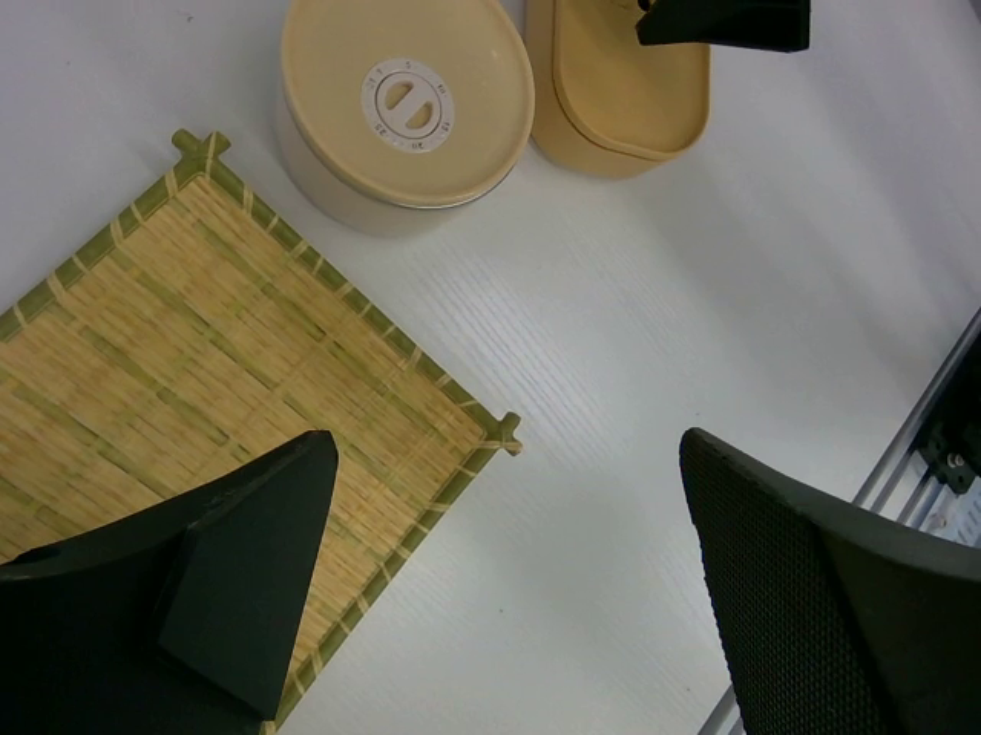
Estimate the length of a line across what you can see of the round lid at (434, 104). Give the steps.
Physical size ~ 11.2 cm
Opposite edges: (288, 104), (532, 104)
Size in pixels = 532 - 288 = 244 px
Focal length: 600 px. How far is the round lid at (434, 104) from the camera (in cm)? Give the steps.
Distance = focal length * physical size / size in pixels = 600 * 11.2 / 244 = 27.5 cm
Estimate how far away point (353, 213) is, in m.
0.29
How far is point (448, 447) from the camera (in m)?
0.32
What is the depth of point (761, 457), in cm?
42.7
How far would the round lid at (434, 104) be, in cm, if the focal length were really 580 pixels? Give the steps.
Distance = focal length * physical size / size in pixels = 580 * 11.2 / 244 = 26.6 cm
